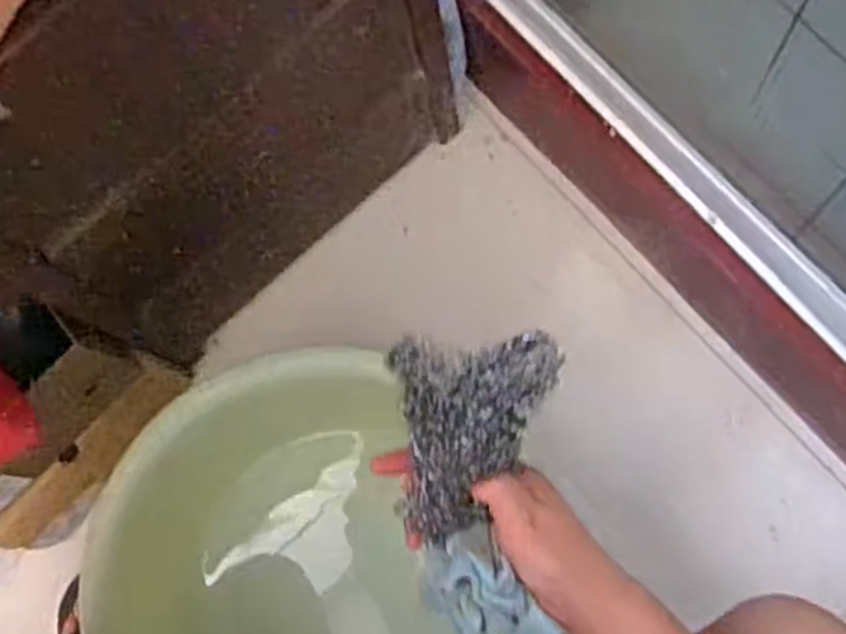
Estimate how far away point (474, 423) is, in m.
0.438
